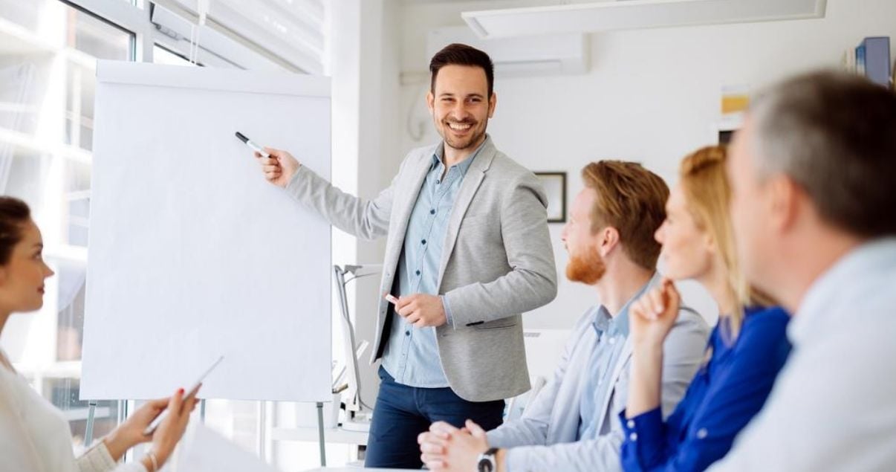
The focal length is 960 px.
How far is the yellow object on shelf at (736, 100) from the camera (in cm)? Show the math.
Endpoints: (720, 100), (749, 100)
Physical size ≈ 15.4 cm
Size in the image = 749 - 720 = 29 px
Depth = focal length · physical size / size in the image = 960 · 15.4 / 29 = 509.8 cm
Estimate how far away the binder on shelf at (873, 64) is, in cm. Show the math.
Endpoints: (877, 36), (878, 83)
Physical size ≈ 22.8 cm
Size in the image = √((878 - 877)² + (83 - 36)²) = 47 px
Depth = focal length · physical size / size in the image = 960 · 22.8 / 47 = 465.7 cm
